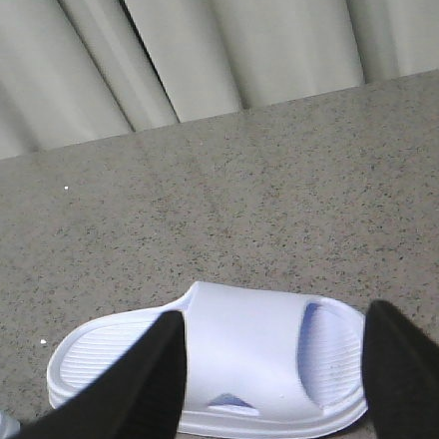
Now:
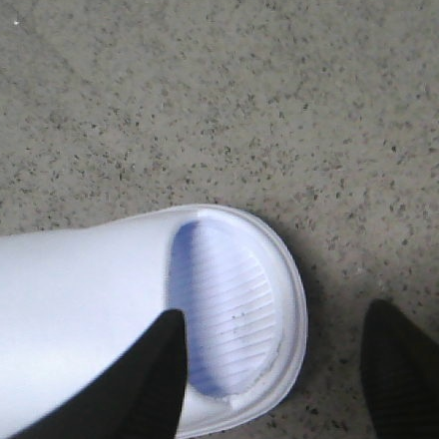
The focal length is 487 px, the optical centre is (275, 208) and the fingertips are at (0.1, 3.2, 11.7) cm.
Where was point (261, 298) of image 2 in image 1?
[353, 357]
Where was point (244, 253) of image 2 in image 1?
[347, 330]
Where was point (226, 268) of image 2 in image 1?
[332, 338]
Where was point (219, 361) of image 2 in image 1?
[319, 390]
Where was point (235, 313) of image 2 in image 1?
[333, 365]
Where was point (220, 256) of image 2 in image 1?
[330, 329]
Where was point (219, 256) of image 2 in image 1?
[329, 329]
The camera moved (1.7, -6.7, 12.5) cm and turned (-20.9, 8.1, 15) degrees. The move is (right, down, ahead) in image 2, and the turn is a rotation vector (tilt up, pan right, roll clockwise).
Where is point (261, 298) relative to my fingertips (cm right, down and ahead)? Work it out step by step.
In image 1: (353, 357)
Lens distortion: small
Corrected for the turn = (353, 357) rotated by (20.9, -8.1, -15) degrees = (293, 161)
Shift in y = 161 − 298 = -137 px
Pixels from centre = 161 − 208 = -47 px
Depth = (focal length × move down − pixels from centre × move ahead) / shift = (487 × (-6.7) − (-47) × 12.5) / (-137) = (-3262.9 − (-587.5)) / (-137) = -2675.4 / (-137) = 19.5 cm
Right of the camera = (x − centre x) × depth / focal length = (261 − 275) × 19.5 / 487 = -0.6 cm
Down from the camera = (y − centre y) × depth / focal length = (298 − 208) × 19.5 / 487 = 3.6 cm
Offset = (right, down, depth) − fingertips = (-0.6, 3.6, 19.5) − (0.1, 3.2, 11.7) = (-0.7, 0.4, 7.8) cm
Is that point where the fingertips would close? no
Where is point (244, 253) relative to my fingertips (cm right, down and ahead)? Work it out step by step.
In image 1: (347, 330)
Lens distortion: small
Corrected for the turn = (347, 330) rotated by (20.9, -8.1, -15) degrees = (282, 138)
Shift in y = 138 − 253 = -115 px
Pixels from centre = 138 − 208 = -70 px
Depth = (focal length × move down − pixels from centre × move ahead) / shift = (487 × (-6.7) − (-70) × 12.5) / (-115) = (-3262.9 − (-875)) / (-115) = -2387.9 / (-115) = 20.8 cm
Right of the camera = (x − centre x) × depth / focal length = (244 − 275) × 20.8 / 487 = -1.3 cm
Down from the camera = (y − centre y) × depth / focal length = (253 − 208) × 20.8 / 487 = 1.9 cm
Offset = (right, down, depth) − fingertips = (-1.3, 1.9, 20.8) − (0.1, 3.2, 11.7) = (-1.4, -1.3, 9.1) cm
Is that point where the fingertips would close? no
